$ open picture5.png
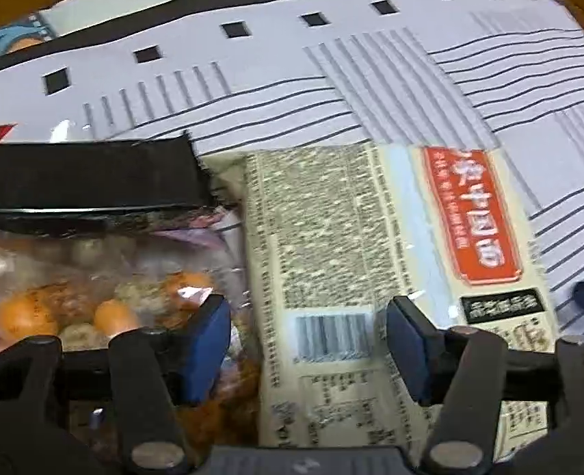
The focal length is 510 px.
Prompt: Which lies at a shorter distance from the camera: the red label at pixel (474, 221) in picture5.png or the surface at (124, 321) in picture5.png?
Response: surface at (124, 321) in picture5.png

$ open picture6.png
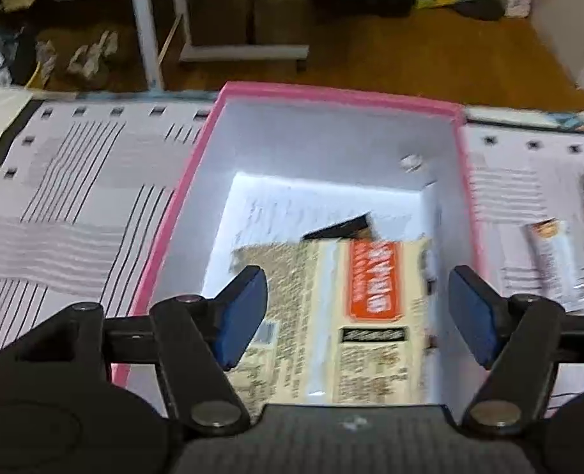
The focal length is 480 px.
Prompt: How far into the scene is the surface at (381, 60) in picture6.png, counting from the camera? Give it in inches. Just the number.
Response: 53.6

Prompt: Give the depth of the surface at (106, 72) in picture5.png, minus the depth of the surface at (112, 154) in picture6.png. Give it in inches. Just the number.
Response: -9.0

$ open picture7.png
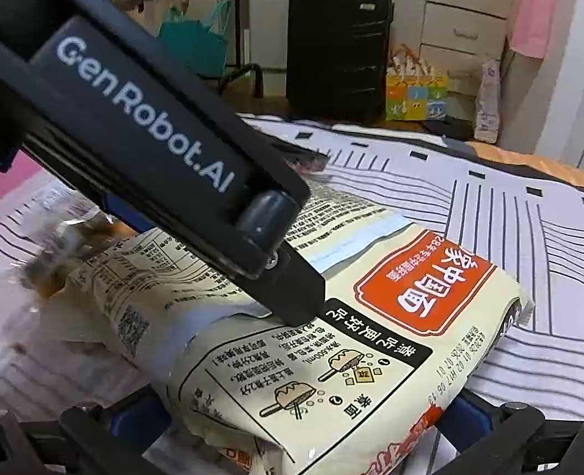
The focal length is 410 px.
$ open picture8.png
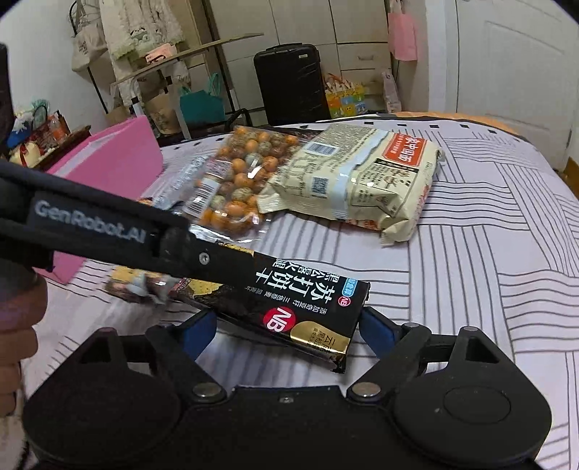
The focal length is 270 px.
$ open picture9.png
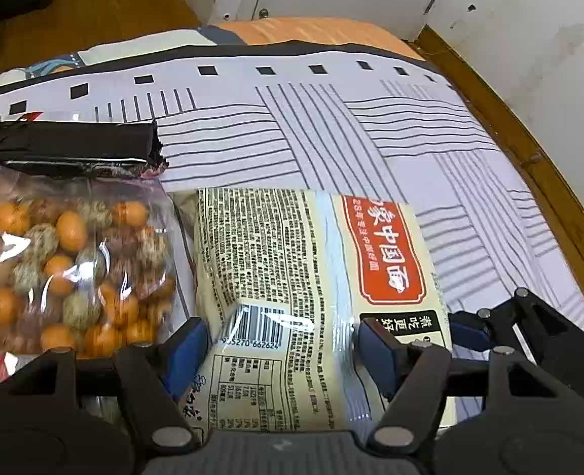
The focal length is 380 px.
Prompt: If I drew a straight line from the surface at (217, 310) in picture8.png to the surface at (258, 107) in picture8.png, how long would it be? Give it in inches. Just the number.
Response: 69.7

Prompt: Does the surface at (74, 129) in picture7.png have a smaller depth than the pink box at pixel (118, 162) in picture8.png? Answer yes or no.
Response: Yes

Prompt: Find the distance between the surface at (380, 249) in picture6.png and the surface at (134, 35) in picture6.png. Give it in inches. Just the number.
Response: 54.4

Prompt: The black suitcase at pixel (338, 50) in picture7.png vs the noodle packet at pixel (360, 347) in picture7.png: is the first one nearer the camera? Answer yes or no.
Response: No

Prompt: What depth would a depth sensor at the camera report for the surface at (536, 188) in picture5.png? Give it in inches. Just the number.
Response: 10.6

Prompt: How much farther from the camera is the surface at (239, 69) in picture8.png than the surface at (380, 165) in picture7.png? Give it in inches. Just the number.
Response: 41.3

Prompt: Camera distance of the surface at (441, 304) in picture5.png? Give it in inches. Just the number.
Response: 7.2

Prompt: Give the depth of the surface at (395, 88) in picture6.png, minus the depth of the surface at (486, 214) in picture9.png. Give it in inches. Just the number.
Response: 38.2

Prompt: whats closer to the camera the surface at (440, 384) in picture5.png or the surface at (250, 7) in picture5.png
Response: surface at (440, 384) in picture5.png

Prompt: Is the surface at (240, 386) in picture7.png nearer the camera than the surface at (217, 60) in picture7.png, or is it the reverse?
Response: surface at (240, 386) in picture7.png

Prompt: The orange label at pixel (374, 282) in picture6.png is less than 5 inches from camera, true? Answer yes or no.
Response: No

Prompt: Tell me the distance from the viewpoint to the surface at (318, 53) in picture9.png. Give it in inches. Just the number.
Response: 14.2

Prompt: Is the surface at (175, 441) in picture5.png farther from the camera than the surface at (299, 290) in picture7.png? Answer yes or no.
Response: No

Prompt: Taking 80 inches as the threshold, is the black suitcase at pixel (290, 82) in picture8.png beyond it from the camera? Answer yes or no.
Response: No

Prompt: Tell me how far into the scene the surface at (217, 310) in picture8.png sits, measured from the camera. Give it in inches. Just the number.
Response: 5.7

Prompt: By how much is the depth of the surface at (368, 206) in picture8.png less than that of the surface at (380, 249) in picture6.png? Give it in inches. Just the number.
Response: 5.3

